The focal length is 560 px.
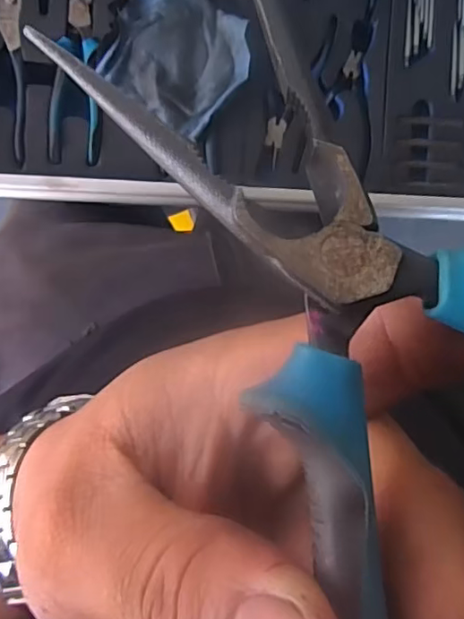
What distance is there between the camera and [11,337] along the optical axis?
495mm

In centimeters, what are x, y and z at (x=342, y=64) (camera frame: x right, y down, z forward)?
(11.4, -25.4, 54.6)

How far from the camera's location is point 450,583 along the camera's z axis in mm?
97

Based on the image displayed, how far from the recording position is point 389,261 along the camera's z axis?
0.321 feet

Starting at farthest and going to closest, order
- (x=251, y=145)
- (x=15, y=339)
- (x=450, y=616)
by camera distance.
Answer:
1. (x=251, y=145)
2. (x=15, y=339)
3. (x=450, y=616)

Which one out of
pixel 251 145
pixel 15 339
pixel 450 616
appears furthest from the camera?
pixel 251 145

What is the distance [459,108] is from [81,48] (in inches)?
15.46

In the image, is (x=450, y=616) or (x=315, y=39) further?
(x=315, y=39)

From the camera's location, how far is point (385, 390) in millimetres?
118

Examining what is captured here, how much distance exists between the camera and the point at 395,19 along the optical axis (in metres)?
0.54

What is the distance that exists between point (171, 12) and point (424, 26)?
263mm

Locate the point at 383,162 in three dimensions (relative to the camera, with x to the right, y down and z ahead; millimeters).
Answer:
(157, -154, 561)

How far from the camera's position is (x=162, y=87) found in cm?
52.2

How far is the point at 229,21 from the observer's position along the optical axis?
499 millimetres

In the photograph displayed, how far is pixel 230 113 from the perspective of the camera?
1.767 feet

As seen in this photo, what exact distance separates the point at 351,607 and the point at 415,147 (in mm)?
534

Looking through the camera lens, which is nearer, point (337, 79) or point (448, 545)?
point (448, 545)

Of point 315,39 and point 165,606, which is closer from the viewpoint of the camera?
point 165,606

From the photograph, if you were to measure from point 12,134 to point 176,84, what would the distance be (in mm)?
169

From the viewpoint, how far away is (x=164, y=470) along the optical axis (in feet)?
0.42

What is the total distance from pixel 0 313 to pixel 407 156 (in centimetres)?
42.1

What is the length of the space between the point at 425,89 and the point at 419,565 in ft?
1.83

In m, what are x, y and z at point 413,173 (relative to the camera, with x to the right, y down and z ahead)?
(0.188, -0.144, 0.567)
